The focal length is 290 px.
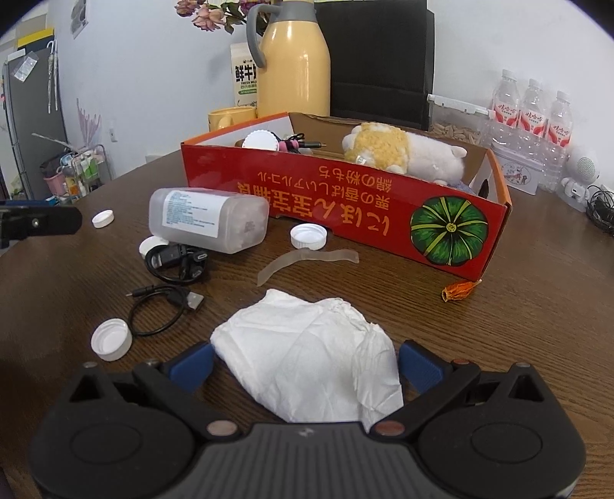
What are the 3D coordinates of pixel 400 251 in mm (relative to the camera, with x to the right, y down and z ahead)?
(75, -21, 224)

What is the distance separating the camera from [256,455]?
0.153 ft

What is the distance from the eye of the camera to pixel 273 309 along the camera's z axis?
0.538 ft

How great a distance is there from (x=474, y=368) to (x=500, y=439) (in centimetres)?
3.8

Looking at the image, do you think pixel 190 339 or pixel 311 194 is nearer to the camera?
pixel 190 339

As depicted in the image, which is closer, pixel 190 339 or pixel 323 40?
pixel 190 339

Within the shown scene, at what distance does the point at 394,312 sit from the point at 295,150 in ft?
0.732

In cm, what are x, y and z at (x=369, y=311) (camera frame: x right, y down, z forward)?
(4.0, 2.2, 18.2)

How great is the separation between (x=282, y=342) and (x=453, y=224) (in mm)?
144

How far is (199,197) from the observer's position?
190mm

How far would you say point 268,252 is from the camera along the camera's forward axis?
230 millimetres

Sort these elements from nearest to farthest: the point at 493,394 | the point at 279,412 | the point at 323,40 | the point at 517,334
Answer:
1. the point at 493,394
2. the point at 279,412
3. the point at 517,334
4. the point at 323,40

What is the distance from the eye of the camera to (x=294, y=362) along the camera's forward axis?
0.135 m

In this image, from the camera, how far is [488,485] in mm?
33

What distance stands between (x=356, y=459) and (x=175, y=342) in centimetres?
14.7

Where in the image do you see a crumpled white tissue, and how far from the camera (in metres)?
(307,352), 0.138 metres

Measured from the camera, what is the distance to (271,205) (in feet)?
0.866

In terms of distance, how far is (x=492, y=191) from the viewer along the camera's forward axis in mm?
213

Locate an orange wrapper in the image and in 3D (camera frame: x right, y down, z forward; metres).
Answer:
[458,291], at (0.107, 0.010, 0.182)

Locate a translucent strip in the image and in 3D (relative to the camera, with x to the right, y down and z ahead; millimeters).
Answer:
[307,255], at (0, -18, 226)
